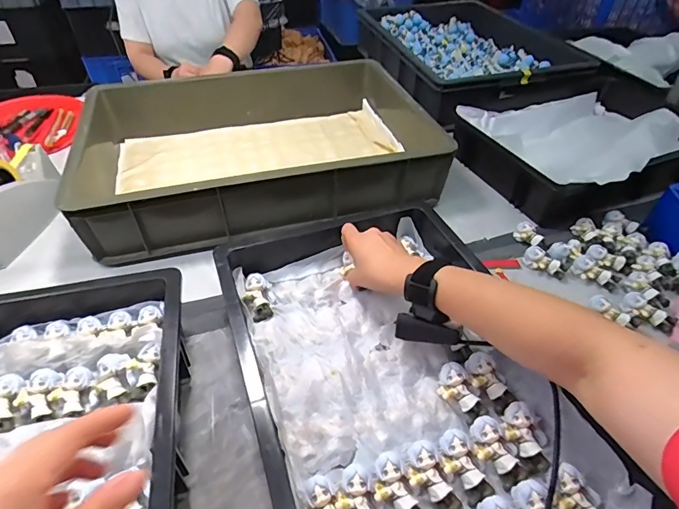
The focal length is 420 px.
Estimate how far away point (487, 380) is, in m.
0.465
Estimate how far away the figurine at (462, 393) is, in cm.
46.5
